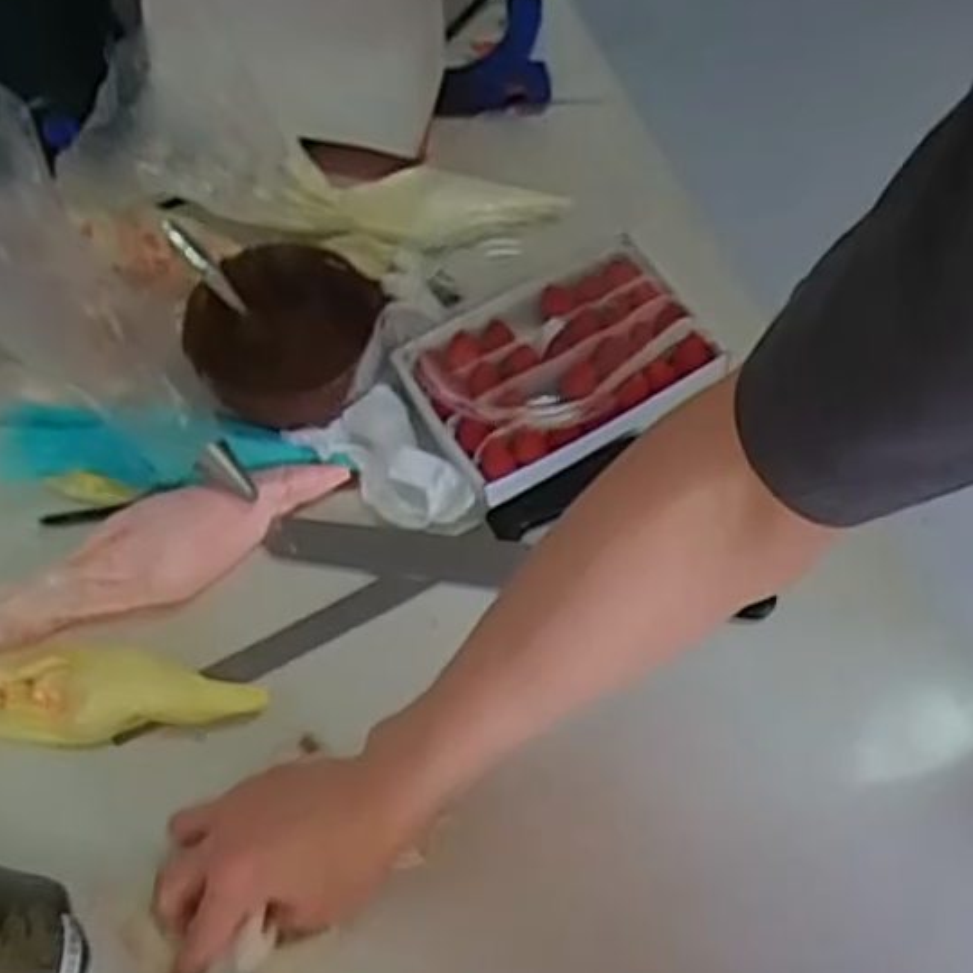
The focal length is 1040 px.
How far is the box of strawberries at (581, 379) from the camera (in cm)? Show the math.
Edge pixels: (434, 441), (685, 301)
Physical span ~ 19.1 cm
Span in pixels = sqrt((685 - 434)**2 + (441 - 301)**2) = 287 px
Distance = focal length * physical span / span in pixels = 1040 * 19.1 / 287 = 69.2 cm
